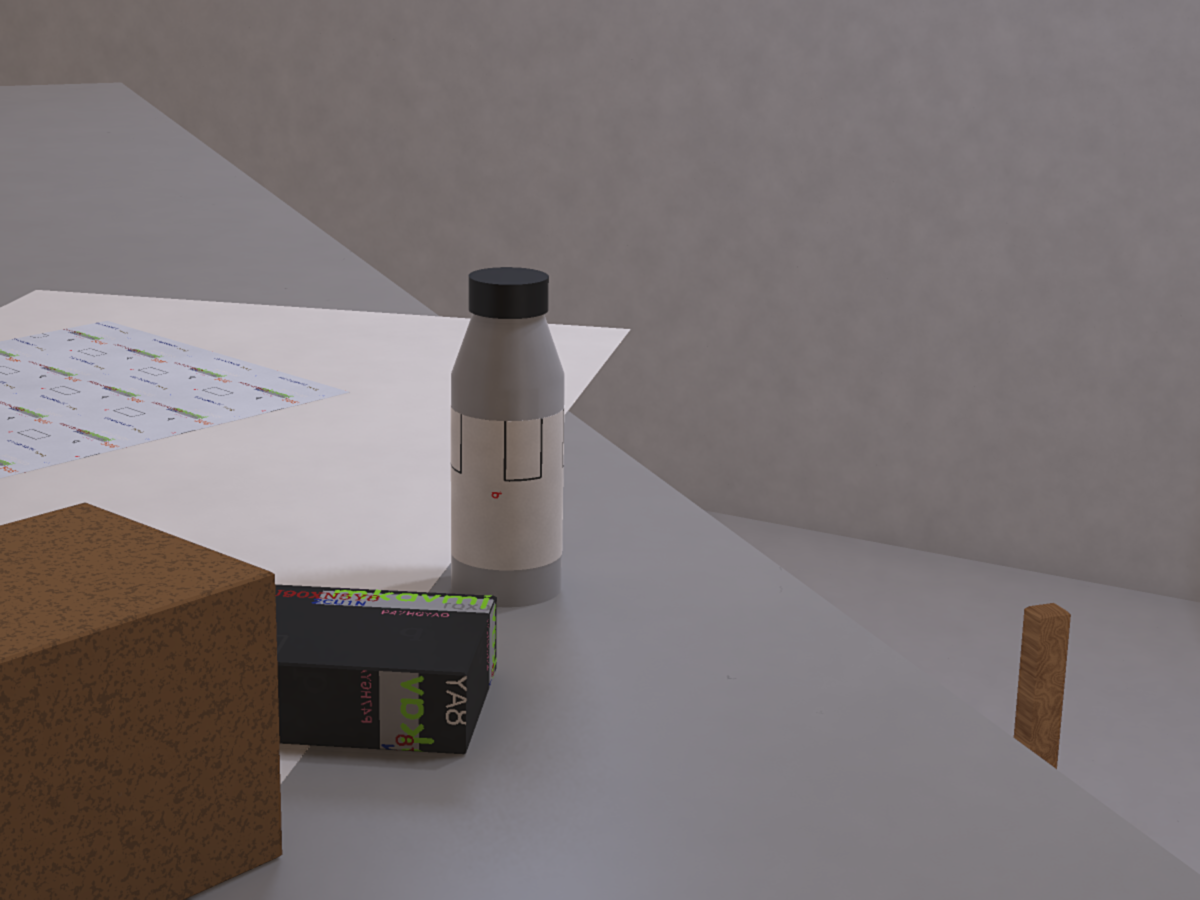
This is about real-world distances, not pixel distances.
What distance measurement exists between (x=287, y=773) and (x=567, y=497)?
293 mm

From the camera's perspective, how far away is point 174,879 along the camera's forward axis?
59.5 cm

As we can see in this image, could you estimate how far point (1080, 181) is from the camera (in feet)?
10.727

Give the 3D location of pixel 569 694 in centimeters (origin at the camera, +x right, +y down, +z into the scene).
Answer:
(-1.1, 8.4, 74.2)

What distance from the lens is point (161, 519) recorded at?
0.908 meters

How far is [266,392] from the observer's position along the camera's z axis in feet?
3.602

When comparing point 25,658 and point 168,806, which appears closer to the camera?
point 25,658

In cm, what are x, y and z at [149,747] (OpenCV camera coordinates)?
(-12.1, 8.0, 57.8)

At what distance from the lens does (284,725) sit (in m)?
0.696

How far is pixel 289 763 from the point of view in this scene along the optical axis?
685 millimetres

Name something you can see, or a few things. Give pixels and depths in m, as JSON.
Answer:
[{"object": "box", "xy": [383, 667], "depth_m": 0.688}]

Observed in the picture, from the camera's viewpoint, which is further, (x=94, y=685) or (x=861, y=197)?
(x=861, y=197)

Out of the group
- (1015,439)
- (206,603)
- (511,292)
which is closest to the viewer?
(206,603)

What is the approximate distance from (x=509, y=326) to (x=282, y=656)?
165mm

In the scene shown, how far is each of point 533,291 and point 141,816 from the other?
282 millimetres

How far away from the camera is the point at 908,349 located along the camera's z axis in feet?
11.390

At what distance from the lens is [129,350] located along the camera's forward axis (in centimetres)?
117.3

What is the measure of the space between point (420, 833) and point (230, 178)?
1.120 metres
